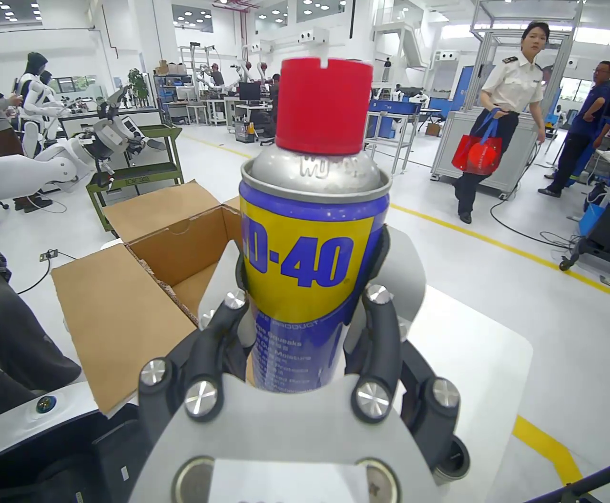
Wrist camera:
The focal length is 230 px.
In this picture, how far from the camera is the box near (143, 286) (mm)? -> 339 mm.
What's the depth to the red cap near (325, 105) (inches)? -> 2.8 in.
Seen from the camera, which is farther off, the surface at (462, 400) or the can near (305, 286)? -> The surface at (462, 400).
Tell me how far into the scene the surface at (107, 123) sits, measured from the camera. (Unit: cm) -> 46.6 cm.
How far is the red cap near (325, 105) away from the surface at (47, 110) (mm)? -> 3436 mm.
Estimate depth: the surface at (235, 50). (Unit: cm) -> 533.1 cm.
